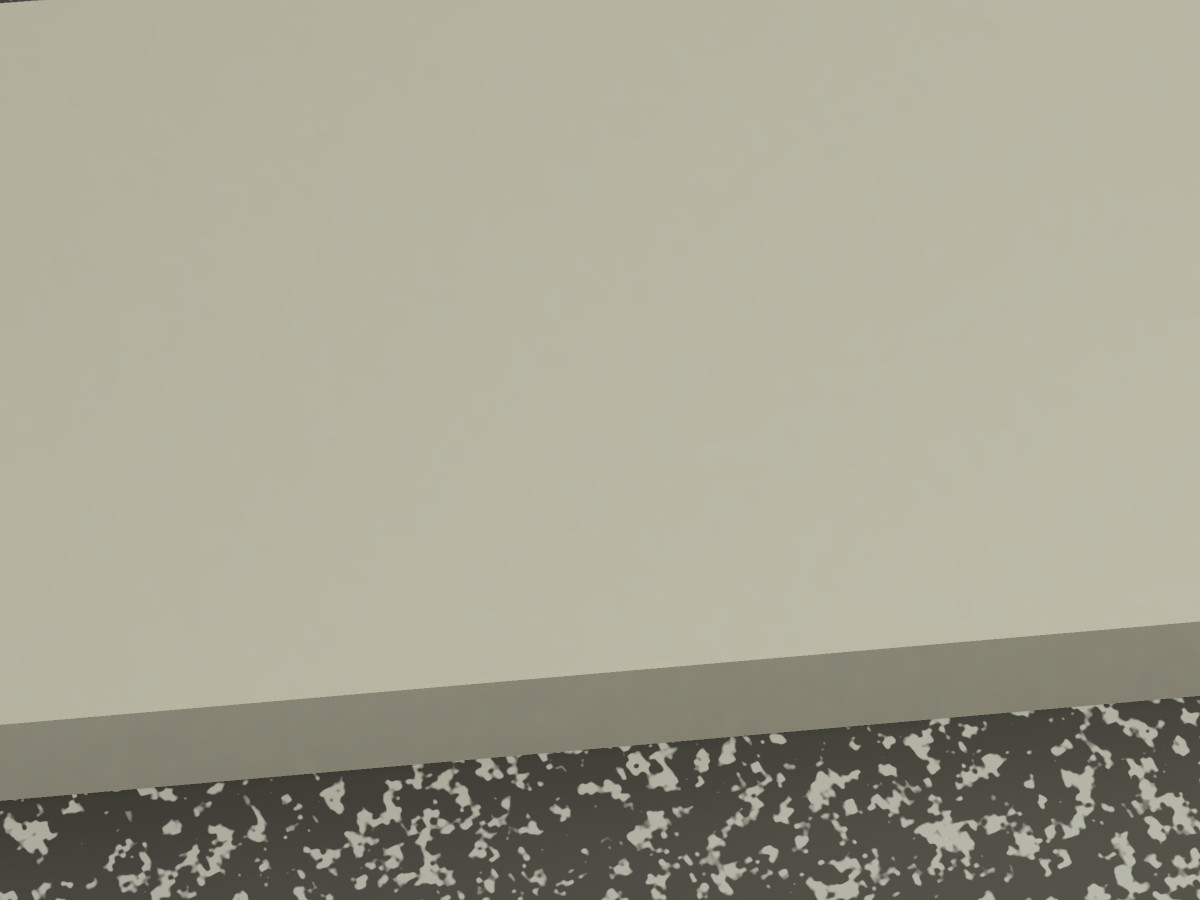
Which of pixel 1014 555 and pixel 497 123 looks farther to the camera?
pixel 497 123

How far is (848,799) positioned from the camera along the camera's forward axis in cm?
52.3

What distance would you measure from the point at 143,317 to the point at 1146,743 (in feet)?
0.636

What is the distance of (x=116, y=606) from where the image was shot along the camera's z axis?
506 mm

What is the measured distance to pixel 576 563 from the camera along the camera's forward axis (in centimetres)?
51.1

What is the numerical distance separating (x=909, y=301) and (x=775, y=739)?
0.082m

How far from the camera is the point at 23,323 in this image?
0.535m

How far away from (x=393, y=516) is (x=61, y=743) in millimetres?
68

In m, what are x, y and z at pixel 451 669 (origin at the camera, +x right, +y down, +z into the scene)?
(-0.025, 0.037, 0.500)

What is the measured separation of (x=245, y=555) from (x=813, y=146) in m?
0.133

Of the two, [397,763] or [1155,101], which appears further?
[1155,101]

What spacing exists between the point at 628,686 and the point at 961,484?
2.69 inches

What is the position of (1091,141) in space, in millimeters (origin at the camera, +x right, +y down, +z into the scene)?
(91, -57, 557)

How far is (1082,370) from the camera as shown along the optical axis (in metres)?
0.531

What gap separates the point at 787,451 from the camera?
52.2cm

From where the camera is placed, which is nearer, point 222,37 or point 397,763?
point 397,763

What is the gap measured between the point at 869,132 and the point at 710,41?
0.036 m

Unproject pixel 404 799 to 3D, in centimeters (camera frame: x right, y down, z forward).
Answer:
(-3.4, 6.1, 52.2)

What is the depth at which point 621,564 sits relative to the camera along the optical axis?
1.676 ft

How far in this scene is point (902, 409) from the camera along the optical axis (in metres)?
0.527

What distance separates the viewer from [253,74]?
22.21 inches
